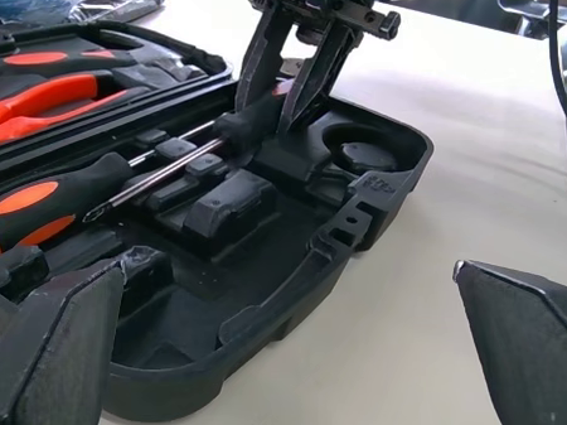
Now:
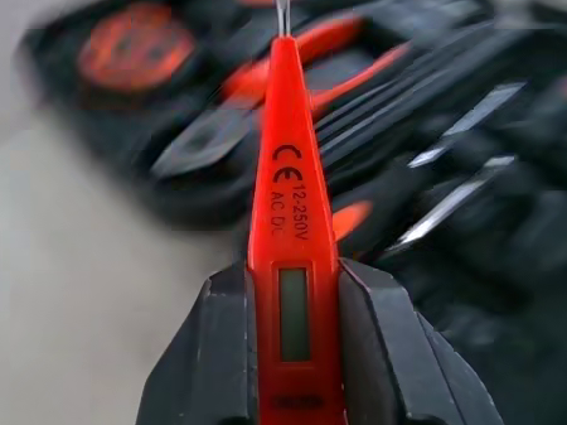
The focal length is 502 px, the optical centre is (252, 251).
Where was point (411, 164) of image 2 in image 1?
[115, 158]
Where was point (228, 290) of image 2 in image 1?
on the gripper
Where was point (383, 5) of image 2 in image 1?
[125, 69]
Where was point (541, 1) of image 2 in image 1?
hidden
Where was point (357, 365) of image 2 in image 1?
on the gripper
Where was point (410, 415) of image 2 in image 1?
on the gripper
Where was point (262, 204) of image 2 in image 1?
moved
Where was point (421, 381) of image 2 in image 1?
on the gripper
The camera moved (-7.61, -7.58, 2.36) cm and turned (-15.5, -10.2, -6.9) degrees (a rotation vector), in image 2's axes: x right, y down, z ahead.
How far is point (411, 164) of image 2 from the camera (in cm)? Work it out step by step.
In image 1: (115, 158)
Lens distortion: small
With the camera's turn undone = (115, 158) rotated by (15.5, 10.2, 6.9) degrees = (221, 0)
Shift in x = 221 - 411 = -190 px
Pixels from centre = 221 - 252 = -31 px
Depth = (focal length · move right - pixels from centre · move ahead) / shift = (502 · (-7.61) - (-31) · 2.36) / (-190) = (-3820.22 - (-73.16)) / (-190) = -3747.06 / (-190) = 19.7 cm
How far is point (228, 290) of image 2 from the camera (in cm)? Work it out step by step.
In image 1: it moves with the camera, so can't triangulate
Depth by eye ≈ 8.1 cm
